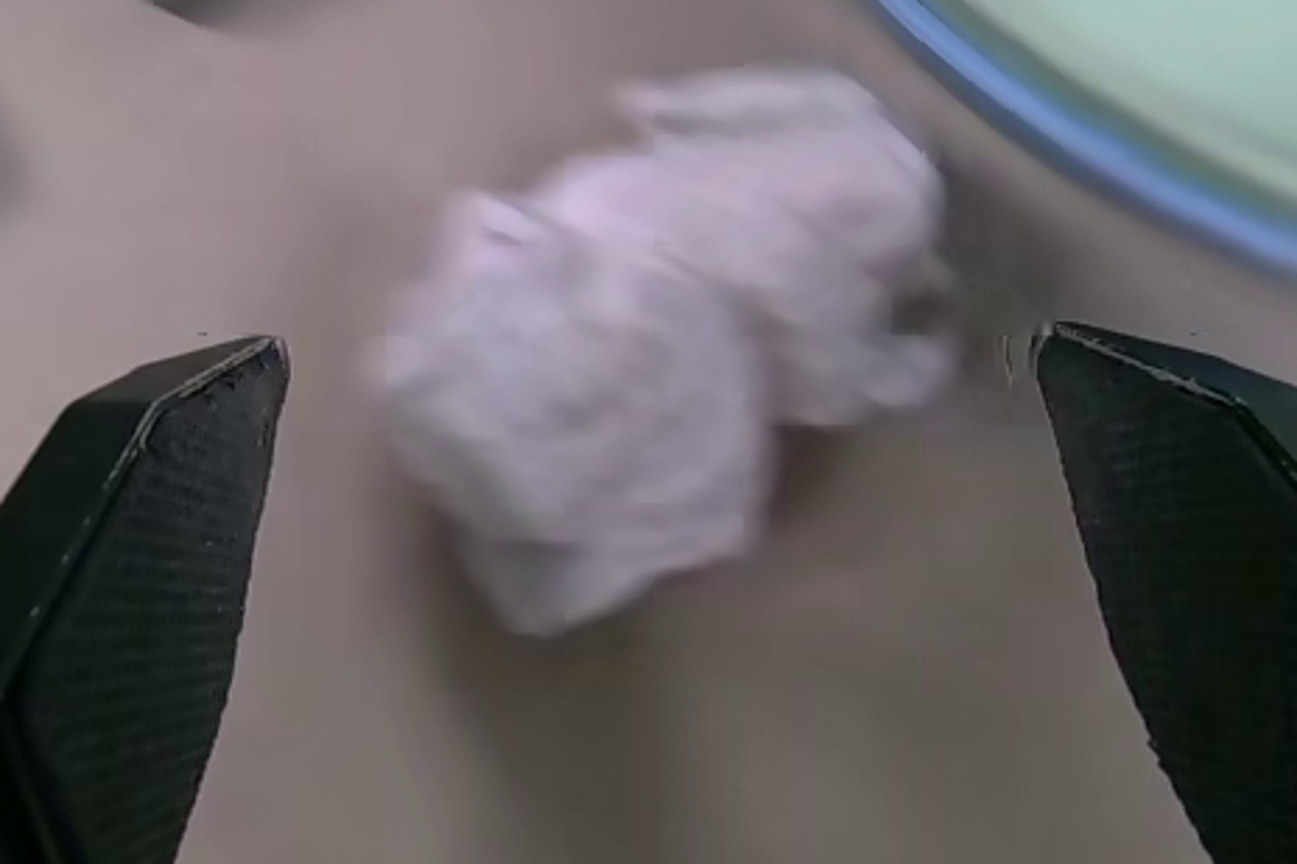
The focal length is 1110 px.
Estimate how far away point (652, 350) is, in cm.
9.6
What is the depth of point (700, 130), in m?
0.11
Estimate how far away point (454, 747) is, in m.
0.10
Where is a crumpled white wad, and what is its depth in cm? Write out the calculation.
Pixel: (635, 331)
Opposite edges: (430, 489), (927, 155)
Apparent span = sqrt((927 - 430)**2 + (489 - 155)**2) = 599 px
True span ~ 5.6 cm
Distance from the camera = focal length * true span / apparent span = 1110 * 5.6 / 599 = 10.4 cm
